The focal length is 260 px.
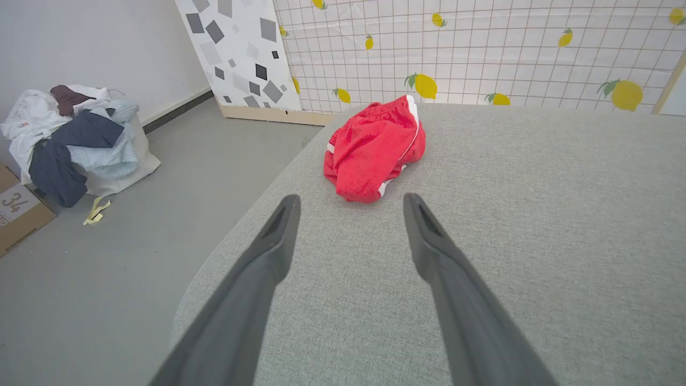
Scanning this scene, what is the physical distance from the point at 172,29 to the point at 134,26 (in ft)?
0.745

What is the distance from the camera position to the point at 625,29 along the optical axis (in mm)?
643

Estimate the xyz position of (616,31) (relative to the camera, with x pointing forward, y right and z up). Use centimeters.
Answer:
(65.4, 73.5, 40.0)

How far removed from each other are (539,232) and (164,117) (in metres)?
1.963

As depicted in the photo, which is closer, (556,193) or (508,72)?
(556,193)

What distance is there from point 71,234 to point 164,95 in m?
0.969

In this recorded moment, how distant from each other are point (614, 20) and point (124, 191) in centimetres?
185.3

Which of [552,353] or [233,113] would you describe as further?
[233,113]

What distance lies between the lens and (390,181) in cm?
33.1

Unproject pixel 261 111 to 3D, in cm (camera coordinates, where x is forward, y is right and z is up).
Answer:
(138.3, -42.6, 37.0)

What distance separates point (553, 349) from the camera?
176mm

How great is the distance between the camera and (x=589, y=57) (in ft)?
2.338

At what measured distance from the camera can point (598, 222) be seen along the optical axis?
23.5cm

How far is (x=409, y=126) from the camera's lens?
0.319 metres

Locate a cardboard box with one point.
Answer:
[16, 209]

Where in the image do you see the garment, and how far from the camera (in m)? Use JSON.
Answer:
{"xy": [372, 153], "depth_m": 0.297}

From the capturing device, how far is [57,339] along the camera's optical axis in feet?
2.209

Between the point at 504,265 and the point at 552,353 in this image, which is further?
the point at 504,265

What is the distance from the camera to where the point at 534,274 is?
21.4cm
